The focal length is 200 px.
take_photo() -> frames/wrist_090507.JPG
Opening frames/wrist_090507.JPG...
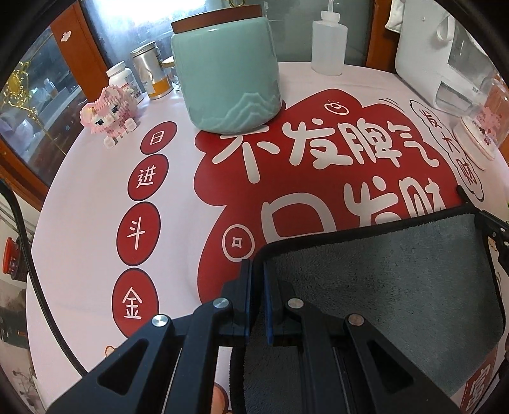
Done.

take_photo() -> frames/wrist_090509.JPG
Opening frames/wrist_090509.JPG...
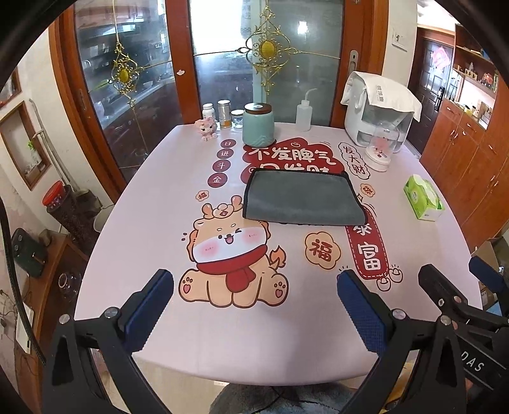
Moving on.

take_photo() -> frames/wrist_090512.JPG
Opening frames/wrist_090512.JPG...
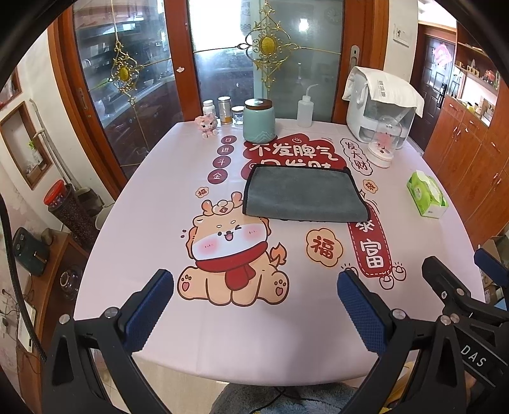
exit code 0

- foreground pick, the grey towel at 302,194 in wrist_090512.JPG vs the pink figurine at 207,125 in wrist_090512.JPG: the grey towel
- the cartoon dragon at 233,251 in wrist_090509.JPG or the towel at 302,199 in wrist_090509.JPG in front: the cartoon dragon
